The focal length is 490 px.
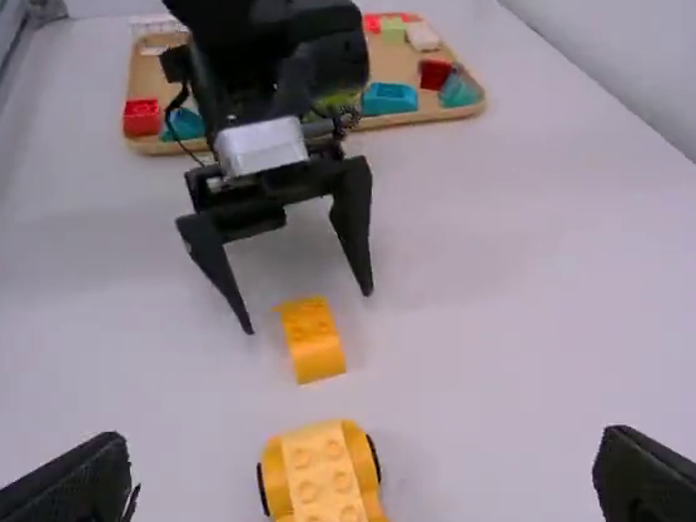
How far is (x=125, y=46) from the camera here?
0.644 meters

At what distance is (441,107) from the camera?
0.530 meters

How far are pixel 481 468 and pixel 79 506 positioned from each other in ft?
0.776

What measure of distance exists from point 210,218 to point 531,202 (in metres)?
0.277

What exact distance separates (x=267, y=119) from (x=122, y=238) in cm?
21.4

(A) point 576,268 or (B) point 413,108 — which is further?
(B) point 413,108

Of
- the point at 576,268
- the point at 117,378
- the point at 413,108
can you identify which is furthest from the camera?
the point at 413,108

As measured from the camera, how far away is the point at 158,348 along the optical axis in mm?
325

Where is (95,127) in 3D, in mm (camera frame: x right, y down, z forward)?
(-258, -137, 511)

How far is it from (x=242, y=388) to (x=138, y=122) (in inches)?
11.95

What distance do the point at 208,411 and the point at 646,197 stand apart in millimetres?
407

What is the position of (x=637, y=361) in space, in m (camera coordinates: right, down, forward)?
(0.192, 0.066, 0.315)

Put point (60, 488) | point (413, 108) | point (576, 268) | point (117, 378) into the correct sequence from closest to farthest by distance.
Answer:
point (60, 488) < point (117, 378) < point (576, 268) < point (413, 108)

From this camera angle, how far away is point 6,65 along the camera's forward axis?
587 mm

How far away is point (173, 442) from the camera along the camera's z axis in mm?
281

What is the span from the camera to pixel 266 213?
0.329 meters

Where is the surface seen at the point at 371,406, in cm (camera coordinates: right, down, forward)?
(1.4, 8.8, 29.6)

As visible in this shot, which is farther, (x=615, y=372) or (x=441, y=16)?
(x=441, y=16)

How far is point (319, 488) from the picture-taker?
0.736ft

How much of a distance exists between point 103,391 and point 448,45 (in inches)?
21.58

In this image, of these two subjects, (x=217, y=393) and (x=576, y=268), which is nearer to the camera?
(x=217, y=393)

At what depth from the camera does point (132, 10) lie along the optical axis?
2.360 feet

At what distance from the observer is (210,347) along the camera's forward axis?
326 millimetres
